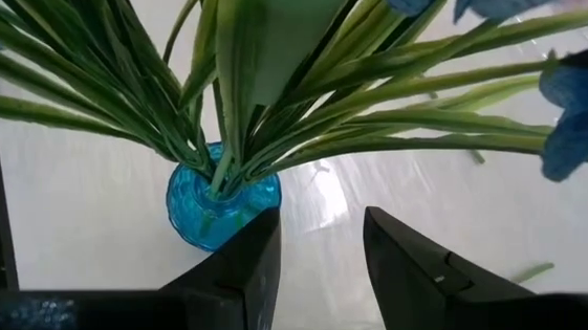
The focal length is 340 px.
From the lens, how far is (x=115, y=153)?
0.266 metres

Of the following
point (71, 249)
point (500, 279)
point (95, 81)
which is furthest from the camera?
point (71, 249)

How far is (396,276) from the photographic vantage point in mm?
79

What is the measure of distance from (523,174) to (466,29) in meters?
0.159

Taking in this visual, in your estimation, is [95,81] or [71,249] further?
[71,249]

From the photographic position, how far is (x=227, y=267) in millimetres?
65

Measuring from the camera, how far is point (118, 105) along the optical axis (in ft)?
0.310

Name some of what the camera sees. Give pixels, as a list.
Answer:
- blue vase [222, 201]

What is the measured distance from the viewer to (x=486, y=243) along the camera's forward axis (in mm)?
280

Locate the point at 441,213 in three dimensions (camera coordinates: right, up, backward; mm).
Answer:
(124, -40, -283)

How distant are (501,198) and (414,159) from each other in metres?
0.083

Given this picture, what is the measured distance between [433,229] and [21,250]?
311 mm

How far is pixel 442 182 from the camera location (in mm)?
292

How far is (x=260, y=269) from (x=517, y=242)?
0.963 feet

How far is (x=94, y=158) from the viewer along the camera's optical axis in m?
0.262

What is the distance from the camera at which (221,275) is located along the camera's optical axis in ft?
0.205

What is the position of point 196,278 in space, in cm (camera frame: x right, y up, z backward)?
(-1.8, -2.1, -6.1)
